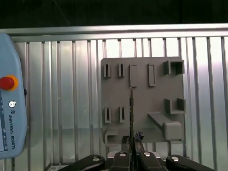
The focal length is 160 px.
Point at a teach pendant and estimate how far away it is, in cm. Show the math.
Position in the image: (4, 110)
Endpoints: (9, 37), (9, 157)
Span in the image = 157 - 37 = 120 px
Physical span ≈ 28.1 cm
Depth = focal length · physical span / span in the image = 160 · 28.1 / 120 = 37.5 cm
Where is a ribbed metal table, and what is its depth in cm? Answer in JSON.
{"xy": [218, 98], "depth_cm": 41.5}
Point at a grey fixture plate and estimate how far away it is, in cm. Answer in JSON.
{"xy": [158, 98], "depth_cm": 40.5}
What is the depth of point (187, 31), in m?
0.424
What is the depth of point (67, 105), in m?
0.404
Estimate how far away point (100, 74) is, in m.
0.411
